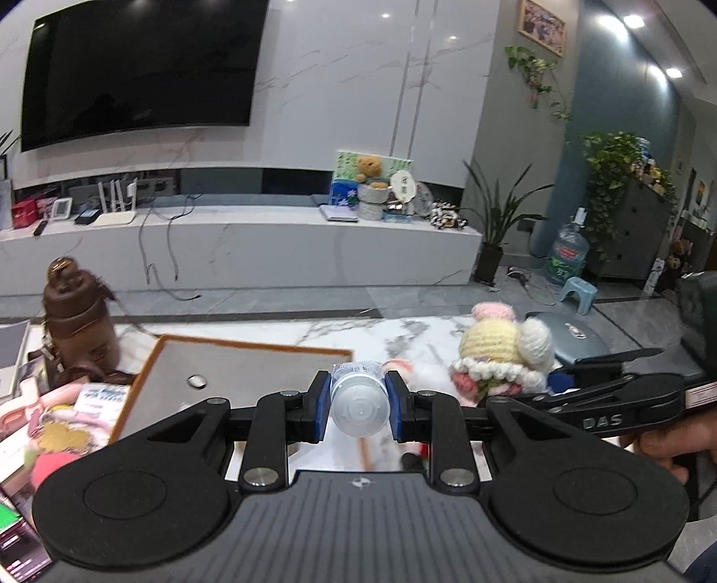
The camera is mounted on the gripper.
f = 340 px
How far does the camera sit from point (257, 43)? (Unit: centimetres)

101.4 centimetres

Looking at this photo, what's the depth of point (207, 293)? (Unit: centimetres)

134.5 centimetres

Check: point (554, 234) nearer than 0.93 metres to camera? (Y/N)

N

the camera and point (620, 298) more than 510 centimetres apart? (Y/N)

N

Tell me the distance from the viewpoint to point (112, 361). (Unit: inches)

15.0 inches

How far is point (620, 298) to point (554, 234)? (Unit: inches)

35.7 inches

